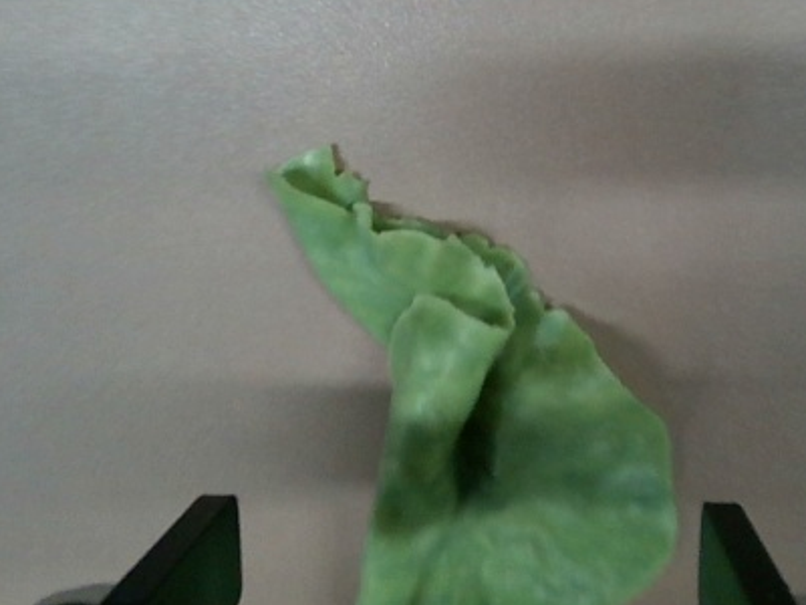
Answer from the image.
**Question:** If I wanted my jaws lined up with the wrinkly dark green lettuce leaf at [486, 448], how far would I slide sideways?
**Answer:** Right by 0.2 centimeters.

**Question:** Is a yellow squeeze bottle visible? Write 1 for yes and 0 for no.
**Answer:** 0

